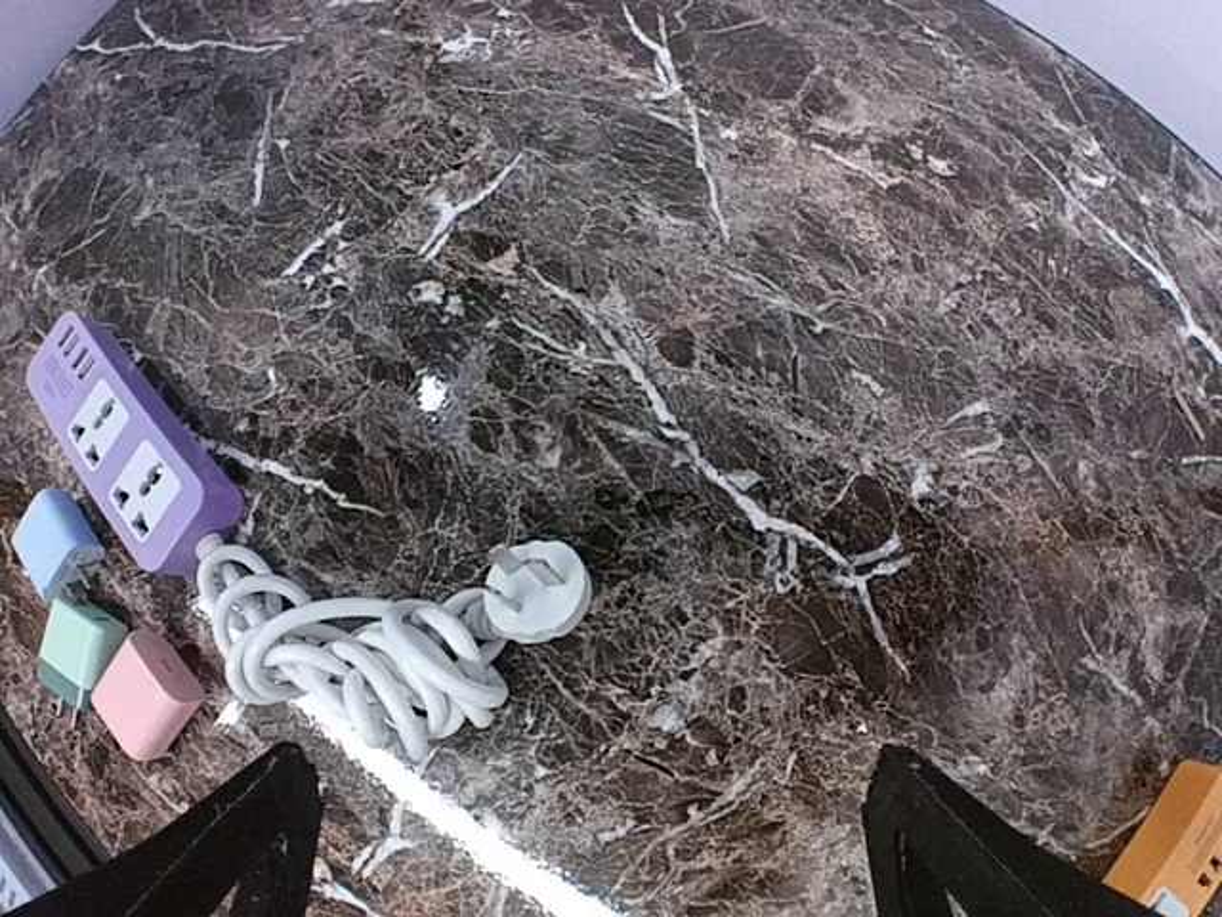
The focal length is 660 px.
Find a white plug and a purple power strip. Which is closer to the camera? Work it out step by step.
White plug: pixel (537, 600), depth ≈ 20.3 cm
Purple power strip: pixel (163, 495), depth ≈ 23.4 cm
Depths: 20.3 < 23.4
Closer to the camera: white plug
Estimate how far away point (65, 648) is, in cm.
22.8
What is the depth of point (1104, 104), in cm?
27.9
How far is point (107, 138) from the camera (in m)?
0.328
